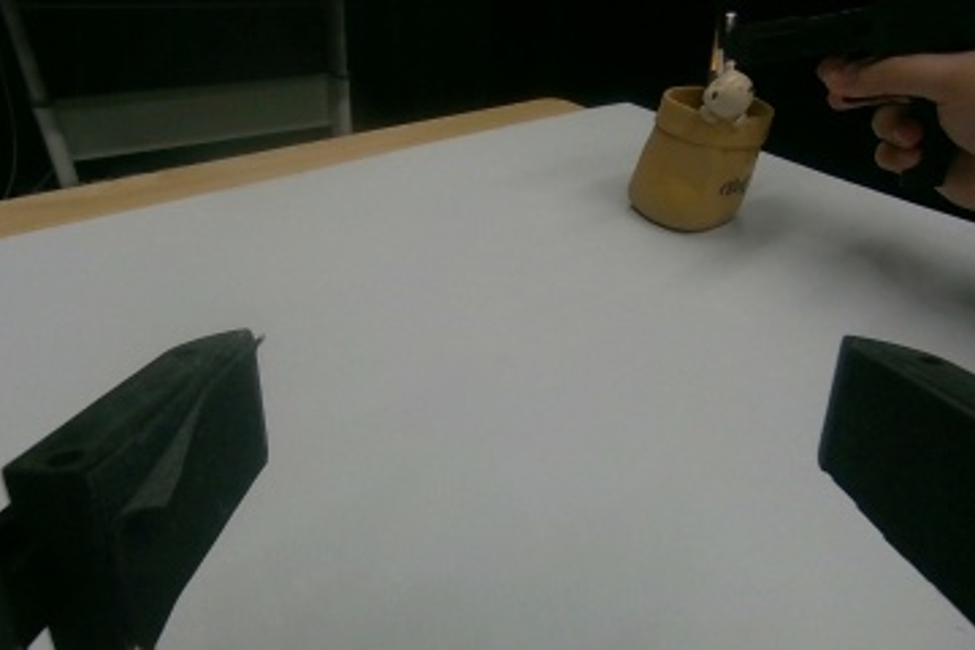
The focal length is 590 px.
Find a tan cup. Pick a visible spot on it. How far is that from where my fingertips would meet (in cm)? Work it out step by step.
Where the fingertips would meet: pixel (533, 365), depth ≈ 11.4 cm
Tan cup: pixel (700, 155), depth ≈ 37.0 cm
Forward = object depth - fingertip depth = 37.0 - 11.4 = 25.6 cm
Right of the fingertips ≈ 12.7 cm
Down from the fingertips ≈ -11.5 cm
Distance = √(forward² + right² + down²) = √(25.6² + 12.7² + (-11.5)²) = 30.8 cm
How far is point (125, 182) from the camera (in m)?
0.433
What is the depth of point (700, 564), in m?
0.201
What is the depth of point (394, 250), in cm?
35.1
